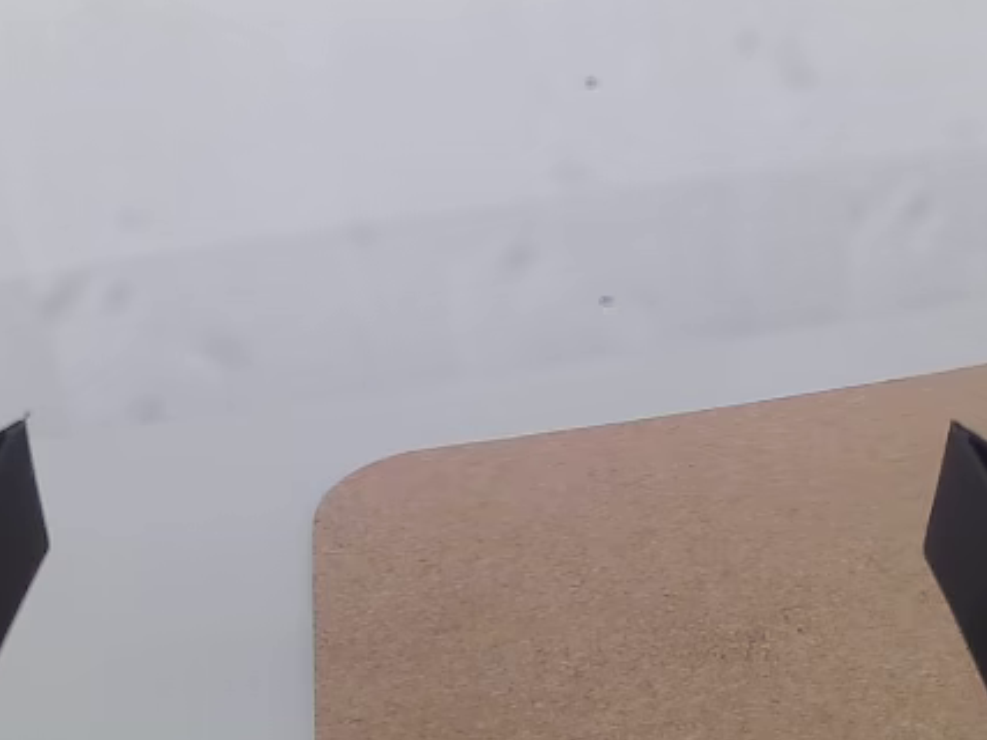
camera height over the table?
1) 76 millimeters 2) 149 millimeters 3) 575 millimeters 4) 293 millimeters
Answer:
4) 293 millimeters
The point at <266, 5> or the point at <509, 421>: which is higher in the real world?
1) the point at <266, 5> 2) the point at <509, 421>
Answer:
1) the point at <266, 5>
